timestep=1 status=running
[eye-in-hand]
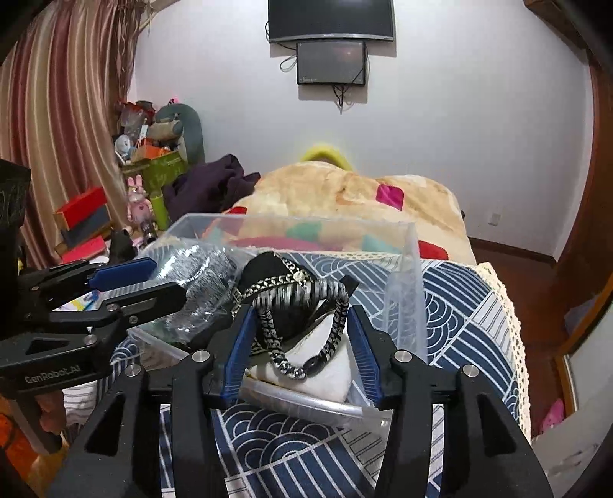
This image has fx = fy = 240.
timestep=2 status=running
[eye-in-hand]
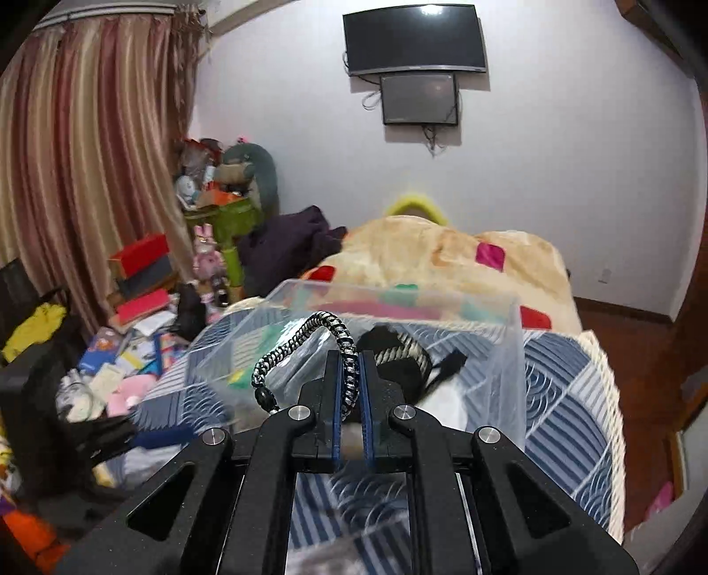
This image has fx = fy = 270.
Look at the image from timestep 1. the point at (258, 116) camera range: 1.372 m
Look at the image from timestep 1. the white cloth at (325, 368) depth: 0.115 m
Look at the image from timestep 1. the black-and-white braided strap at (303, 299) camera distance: 0.128 m
